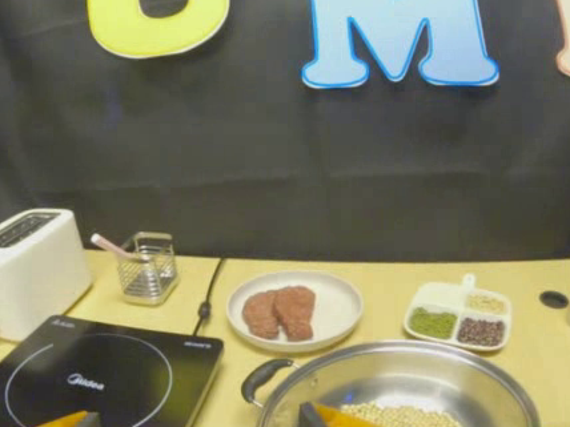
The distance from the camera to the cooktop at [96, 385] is 0.462 meters.
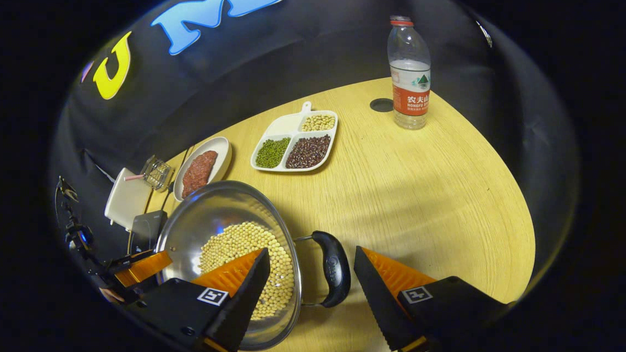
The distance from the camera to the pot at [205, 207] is 0.237 meters.
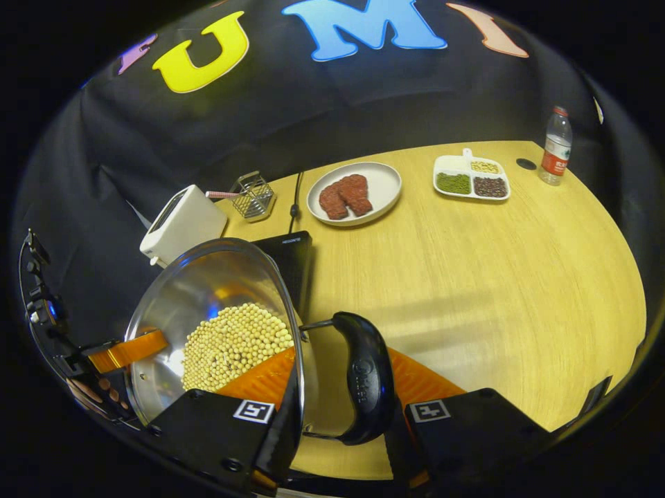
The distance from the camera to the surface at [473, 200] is 0.349 meters.
